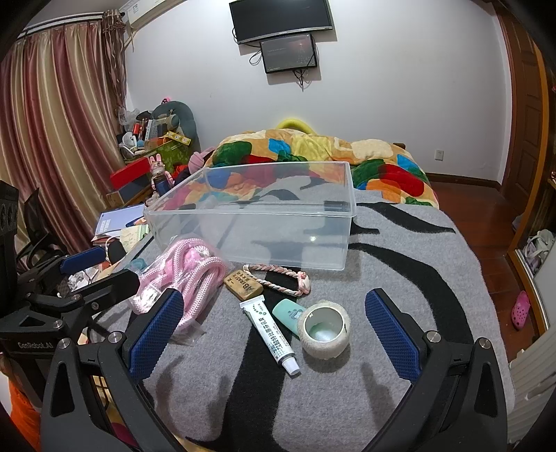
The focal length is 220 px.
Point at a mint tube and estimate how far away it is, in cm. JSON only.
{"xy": [288, 312], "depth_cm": 17.6}
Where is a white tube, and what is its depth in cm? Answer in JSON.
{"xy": [269, 330], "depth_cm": 16.2}
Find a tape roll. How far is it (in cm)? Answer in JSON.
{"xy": [325, 328], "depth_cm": 14.7}
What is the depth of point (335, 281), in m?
0.212
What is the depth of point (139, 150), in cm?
157.4
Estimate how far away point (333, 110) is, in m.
1.464
